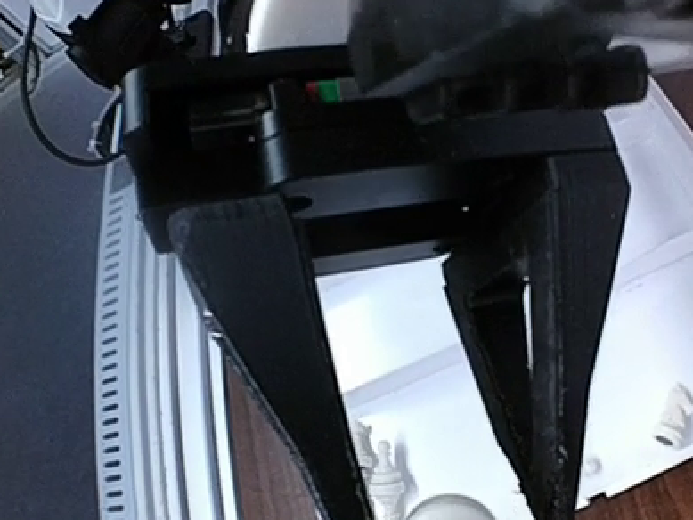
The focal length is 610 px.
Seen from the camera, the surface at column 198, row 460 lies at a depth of 389 mm.
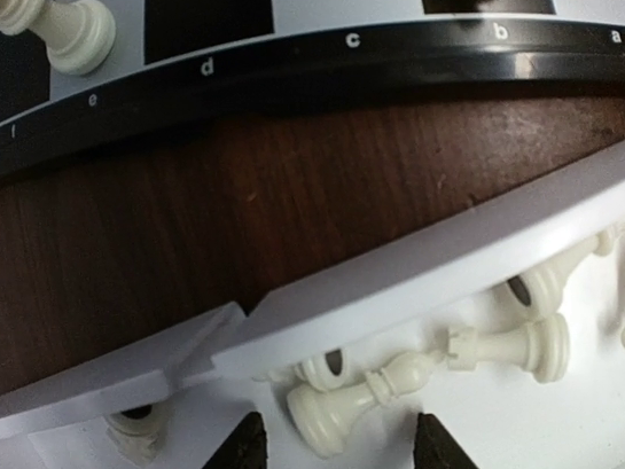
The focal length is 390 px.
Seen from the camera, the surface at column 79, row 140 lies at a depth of 84 mm.
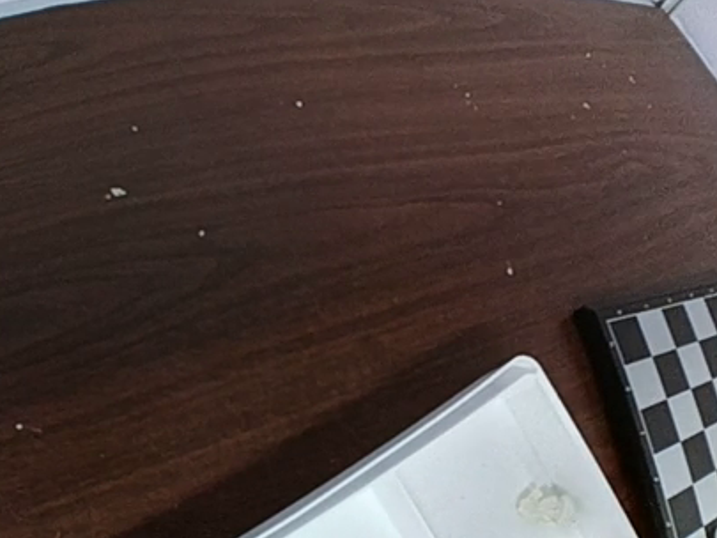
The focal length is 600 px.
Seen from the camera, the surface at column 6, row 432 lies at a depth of 243 mm.
